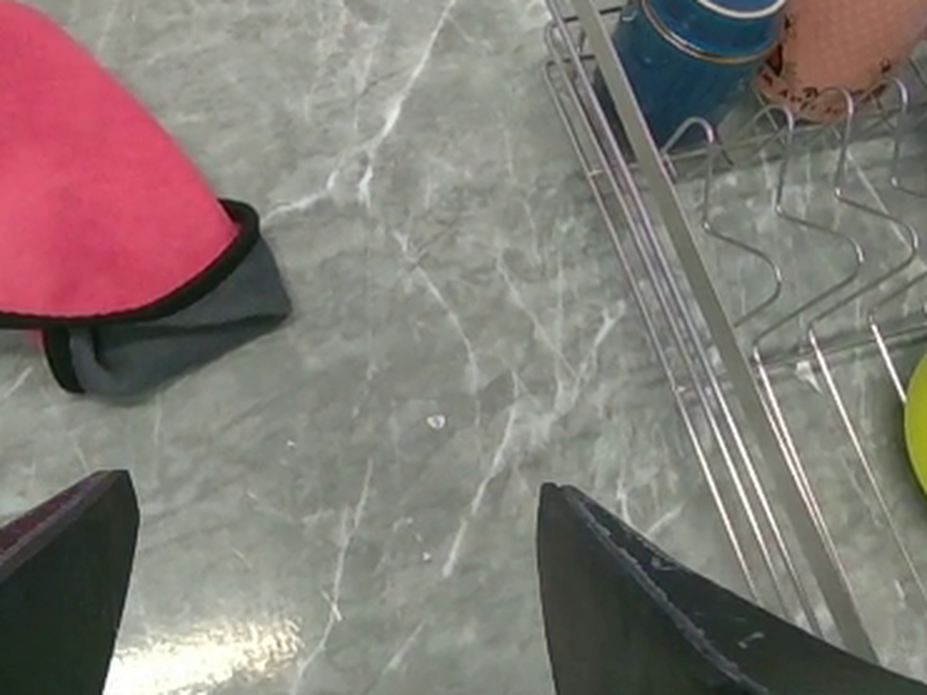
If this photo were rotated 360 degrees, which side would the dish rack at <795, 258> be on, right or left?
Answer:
right
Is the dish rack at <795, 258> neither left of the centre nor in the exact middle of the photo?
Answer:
yes
